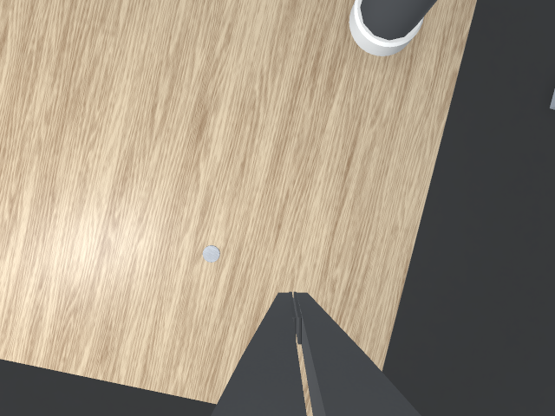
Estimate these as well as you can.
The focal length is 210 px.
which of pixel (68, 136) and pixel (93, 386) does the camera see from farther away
Pixel (93, 386).

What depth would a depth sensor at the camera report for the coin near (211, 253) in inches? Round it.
About 11 inches.

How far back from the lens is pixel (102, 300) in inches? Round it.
About 11 inches.

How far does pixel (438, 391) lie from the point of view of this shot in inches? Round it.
About 39 inches.

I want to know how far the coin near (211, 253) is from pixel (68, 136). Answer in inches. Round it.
About 10 inches.

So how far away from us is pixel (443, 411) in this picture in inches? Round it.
About 39 inches.

